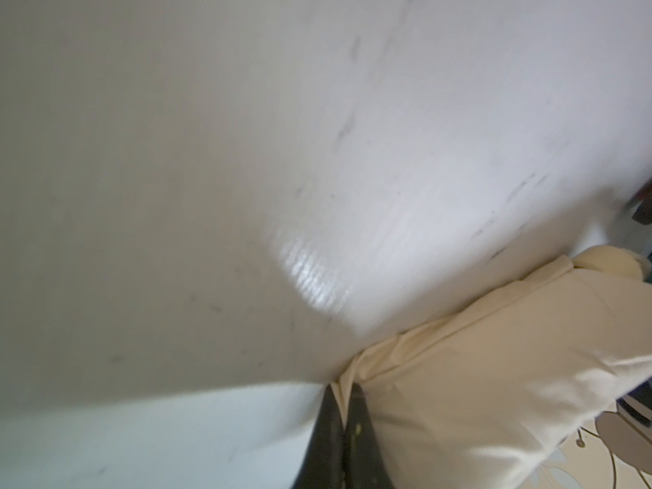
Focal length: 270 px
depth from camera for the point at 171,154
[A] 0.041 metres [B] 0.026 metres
A
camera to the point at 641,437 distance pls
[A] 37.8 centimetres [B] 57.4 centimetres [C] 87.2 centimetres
B
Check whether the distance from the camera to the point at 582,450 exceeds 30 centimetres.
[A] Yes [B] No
A
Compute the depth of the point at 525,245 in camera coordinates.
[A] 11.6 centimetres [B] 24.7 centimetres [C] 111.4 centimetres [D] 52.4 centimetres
A
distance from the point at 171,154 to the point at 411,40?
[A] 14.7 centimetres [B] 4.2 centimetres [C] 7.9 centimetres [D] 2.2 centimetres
B
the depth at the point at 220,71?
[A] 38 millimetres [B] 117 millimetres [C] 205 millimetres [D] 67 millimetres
A
